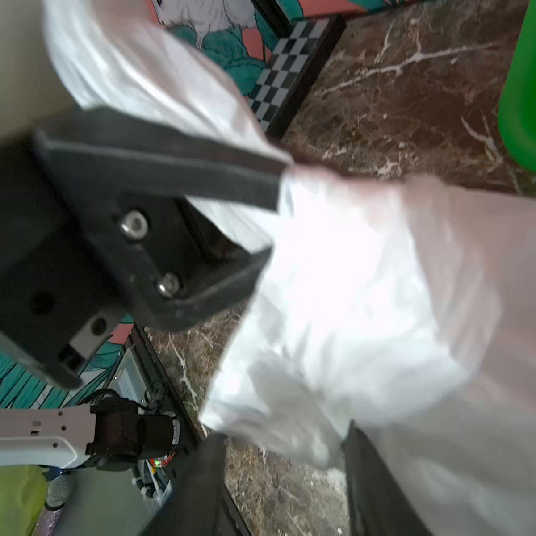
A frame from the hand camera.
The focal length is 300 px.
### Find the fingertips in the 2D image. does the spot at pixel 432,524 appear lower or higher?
lower

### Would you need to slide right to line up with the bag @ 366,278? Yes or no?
yes

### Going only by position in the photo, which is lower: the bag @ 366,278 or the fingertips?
the fingertips

